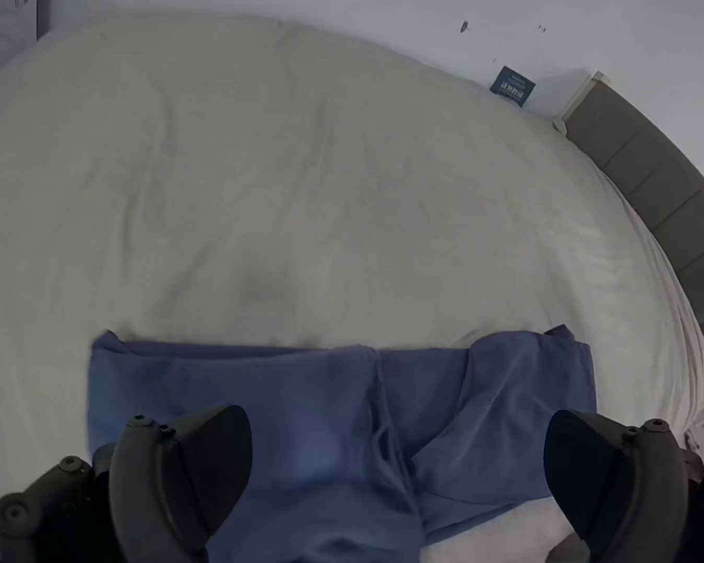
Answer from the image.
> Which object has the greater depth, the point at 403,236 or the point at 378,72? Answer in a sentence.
I'd go with the point at 378,72.
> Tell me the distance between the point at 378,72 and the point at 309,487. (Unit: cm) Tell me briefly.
Estimated: 72.7 centimetres.
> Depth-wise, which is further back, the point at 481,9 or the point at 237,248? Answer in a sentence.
The point at 481,9 is further.
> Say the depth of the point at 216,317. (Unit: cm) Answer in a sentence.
The camera is 21.2 centimetres from the point at 216,317.
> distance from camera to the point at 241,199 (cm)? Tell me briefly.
Somewhere near 27.0 centimetres.
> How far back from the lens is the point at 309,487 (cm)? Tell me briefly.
Estimated at 16.3 centimetres.
